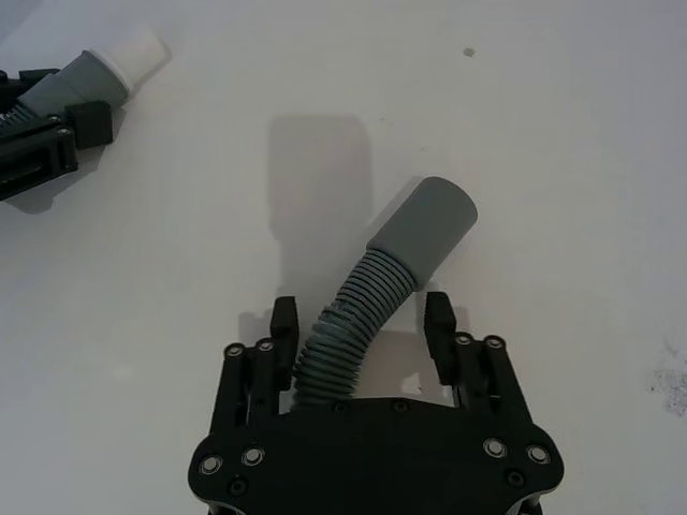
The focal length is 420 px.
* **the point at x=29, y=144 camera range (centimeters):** 16.1
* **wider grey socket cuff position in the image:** x=428, y=220
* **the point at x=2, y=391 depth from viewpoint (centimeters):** 18.3
